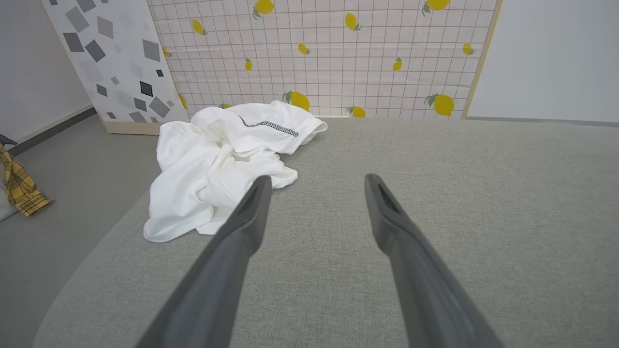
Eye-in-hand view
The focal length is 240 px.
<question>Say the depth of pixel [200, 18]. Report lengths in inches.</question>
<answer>34.0 in.</answer>
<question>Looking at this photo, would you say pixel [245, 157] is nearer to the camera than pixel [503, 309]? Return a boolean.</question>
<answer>False</answer>
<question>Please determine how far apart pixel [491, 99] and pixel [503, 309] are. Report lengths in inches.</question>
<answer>I get 45.1 in.</answer>
